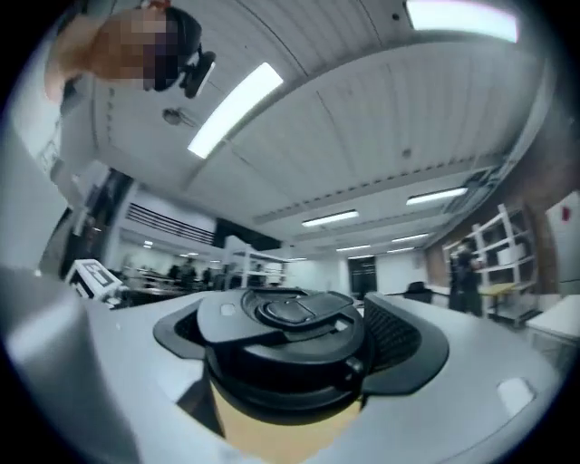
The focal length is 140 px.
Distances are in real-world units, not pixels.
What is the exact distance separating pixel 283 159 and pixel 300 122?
0.573 meters

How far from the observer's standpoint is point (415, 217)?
2762 millimetres

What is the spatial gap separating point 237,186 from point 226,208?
828 millimetres

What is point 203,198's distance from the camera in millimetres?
2422

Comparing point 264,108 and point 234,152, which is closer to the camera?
point 264,108

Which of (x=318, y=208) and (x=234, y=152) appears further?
(x=318, y=208)

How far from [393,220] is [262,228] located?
3.472m

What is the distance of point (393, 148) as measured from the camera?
4.447ft

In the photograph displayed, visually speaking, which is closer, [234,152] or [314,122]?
[314,122]

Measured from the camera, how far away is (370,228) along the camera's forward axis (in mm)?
3382

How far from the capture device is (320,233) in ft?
13.381

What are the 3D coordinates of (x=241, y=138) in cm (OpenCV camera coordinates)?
(-52.7, -94.3, 119.5)

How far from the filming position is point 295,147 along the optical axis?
151.5 centimetres

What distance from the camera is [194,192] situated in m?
2.272

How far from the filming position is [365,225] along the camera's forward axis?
347.3 centimetres

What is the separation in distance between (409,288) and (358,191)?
173.4 centimetres

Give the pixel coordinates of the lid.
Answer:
[281, 322]

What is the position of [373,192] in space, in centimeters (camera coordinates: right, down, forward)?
(130.0, -60.9, 197.7)
